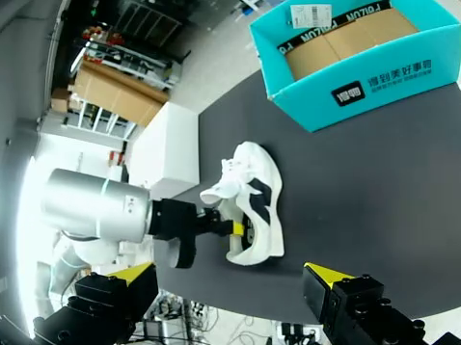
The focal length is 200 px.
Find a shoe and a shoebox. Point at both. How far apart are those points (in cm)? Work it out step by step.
Shoe: pixel (250, 183), depth ≈ 43.5 cm
Shoebox: pixel (359, 43), depth ≈ 31.7 cm
Gap across the image ≈ 43.4 cm
Depth gap = 43.5 − 31.7 = 11.8 cm
Total distance = √(gap across the image² + depth gap²) = √(43.4² + 11.8²) = 45.0 cm
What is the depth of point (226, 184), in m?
0.401
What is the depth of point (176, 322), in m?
1.709
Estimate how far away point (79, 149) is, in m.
4.016
